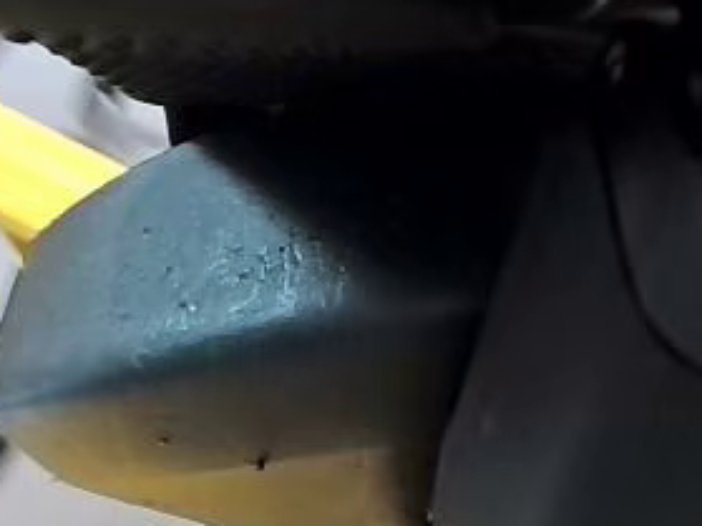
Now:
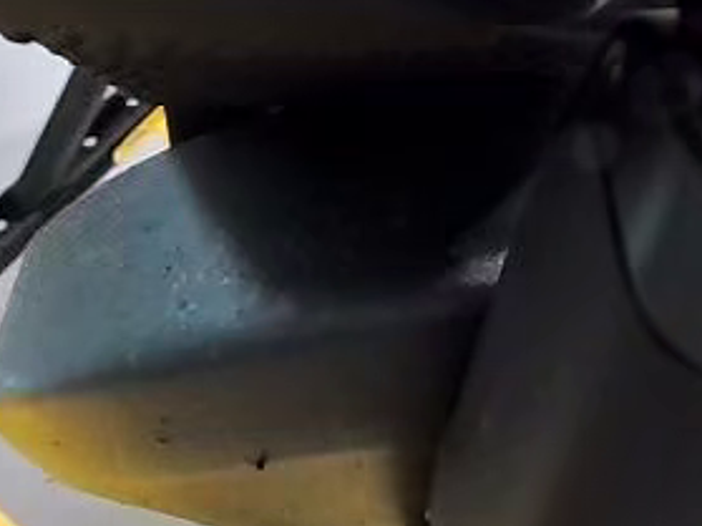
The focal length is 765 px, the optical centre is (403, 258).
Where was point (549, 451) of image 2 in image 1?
on the gripper
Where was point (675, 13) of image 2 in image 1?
on the gripper
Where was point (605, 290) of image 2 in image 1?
on the gripper
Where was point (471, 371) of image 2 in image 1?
on the gripper
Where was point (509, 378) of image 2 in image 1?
on the gripper
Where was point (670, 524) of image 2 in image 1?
on the gripper
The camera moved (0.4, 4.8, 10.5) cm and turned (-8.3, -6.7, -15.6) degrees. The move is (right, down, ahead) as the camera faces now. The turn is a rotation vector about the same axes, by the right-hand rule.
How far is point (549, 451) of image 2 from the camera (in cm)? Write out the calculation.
Match in image 1: it moves with the camera, so can't triangulate
Depth by eye ≈ 6.4 cm
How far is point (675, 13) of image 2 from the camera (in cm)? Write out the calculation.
Match in image 1: it moves with the camera, so can't triangulate
Depth by eye ≈ 5.7 cm
